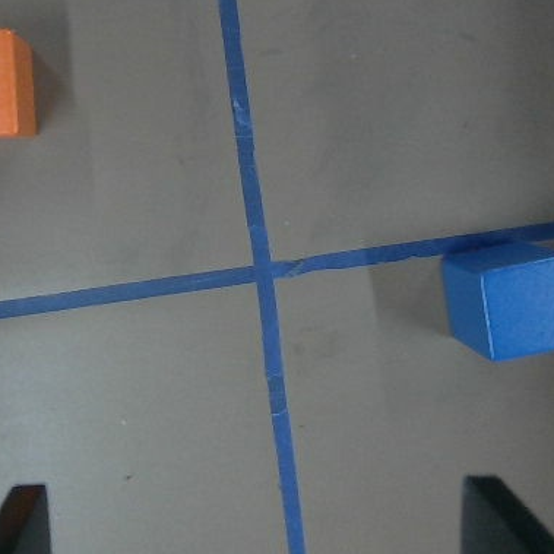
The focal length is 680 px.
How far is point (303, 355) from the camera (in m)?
0.391
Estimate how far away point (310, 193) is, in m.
0.379
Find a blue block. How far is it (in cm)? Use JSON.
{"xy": [510, 294], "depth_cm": 34.2}
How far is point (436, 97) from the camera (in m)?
0.376
